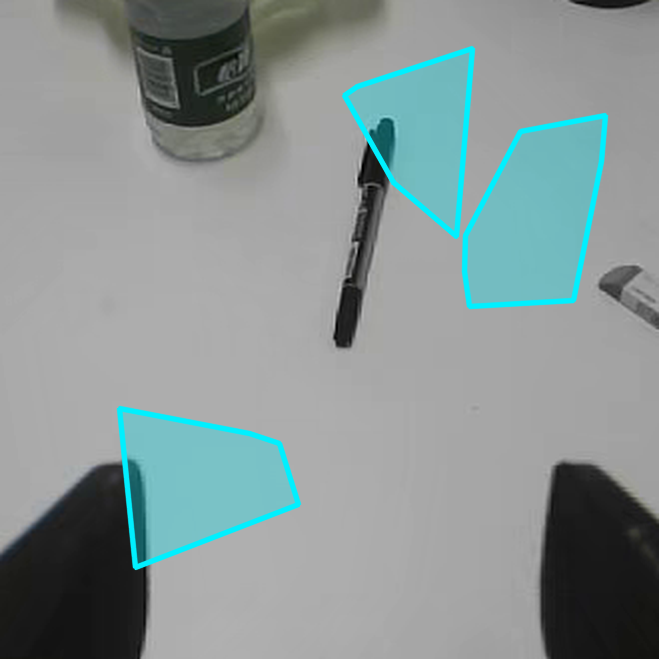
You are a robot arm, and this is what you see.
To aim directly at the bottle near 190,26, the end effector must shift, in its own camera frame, up.
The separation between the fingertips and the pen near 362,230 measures 13.4 inches.
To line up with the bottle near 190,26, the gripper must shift left.
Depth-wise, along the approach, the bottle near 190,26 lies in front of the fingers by 13.8 inches.
